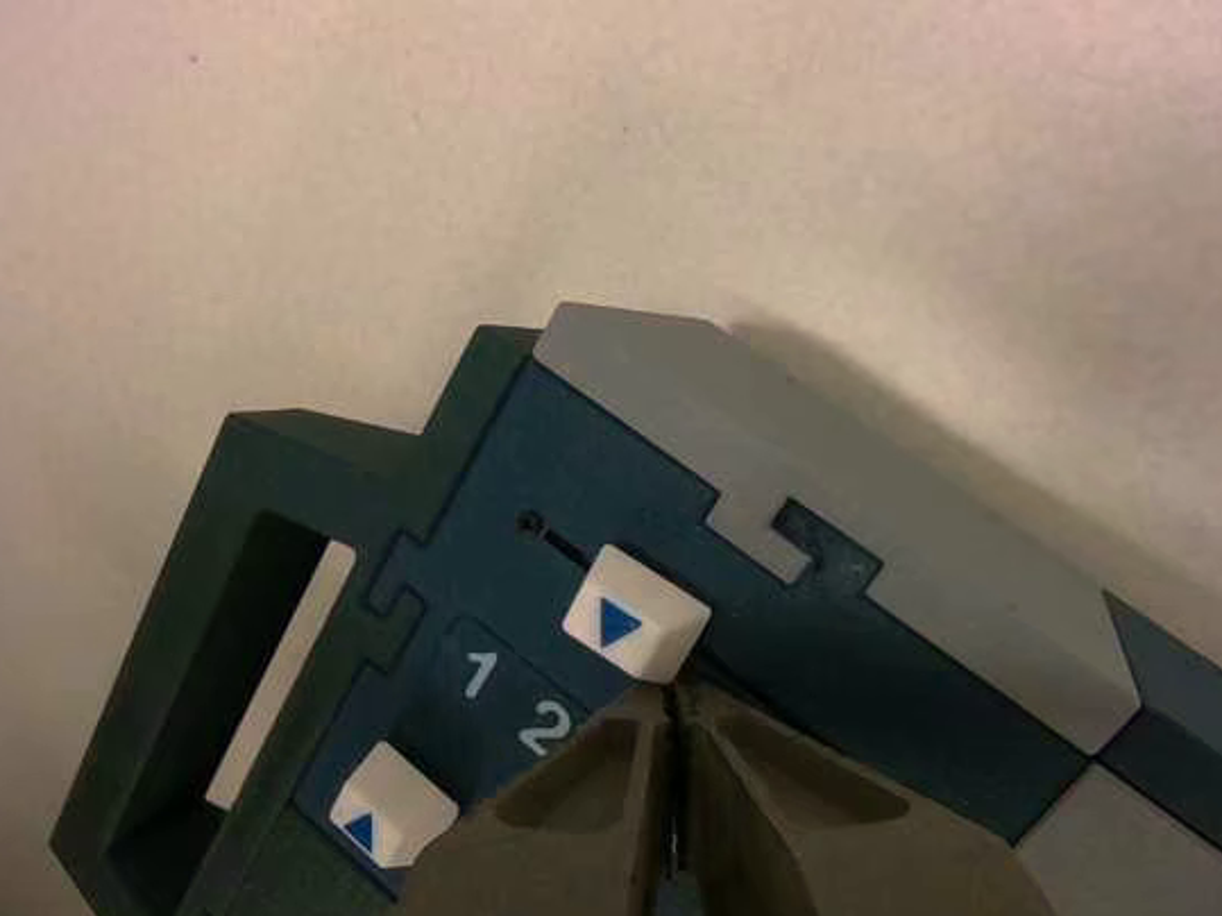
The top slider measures 1.9 centimetres across.
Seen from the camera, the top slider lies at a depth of 13.6 centimetres.
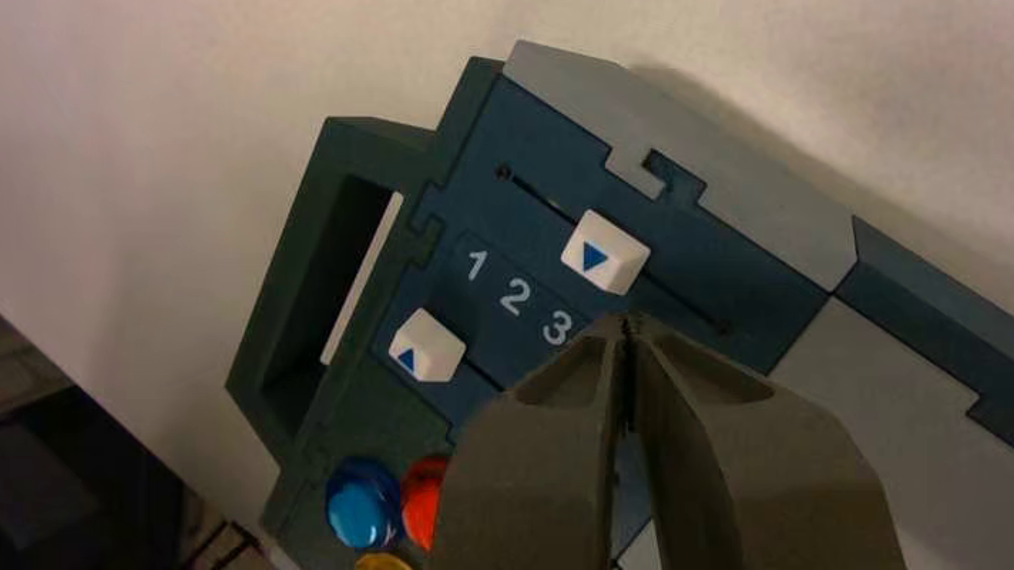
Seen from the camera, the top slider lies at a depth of 14.1 centimetres.
